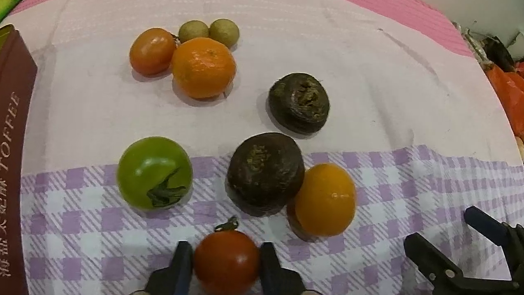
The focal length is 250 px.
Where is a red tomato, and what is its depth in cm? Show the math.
Pixel: (227, 264)
Edge pixels: (207, 235), (246, 291)
Size in pixels = sqrt((246 - 207)^2 + (291 - 235)^2) = 68 px
Physical size: about 3.2 cm
Depth = focal length * physical size / size in pixels = 250 * 3.2 / 68 = 11.8 cm
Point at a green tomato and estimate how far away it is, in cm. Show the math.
Pixel: (155, 184)
Edge pixels: (116, 179), (191, 166)
Size in pixels = sqrt((191 - 116)^2 + (179 - 166)^2) = 76 px
Physical size: about 3.6 cm
Depth = focal length * physical size / size in pixels = 250 * 3.6 / 76 = 11.8 cm
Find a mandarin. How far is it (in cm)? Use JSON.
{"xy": [203, 68], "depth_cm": 13.9}
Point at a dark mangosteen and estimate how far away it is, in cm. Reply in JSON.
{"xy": [265, 173], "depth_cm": 12.4}
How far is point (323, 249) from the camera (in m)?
0.141
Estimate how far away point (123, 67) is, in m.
0.166
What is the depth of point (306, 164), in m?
0.158
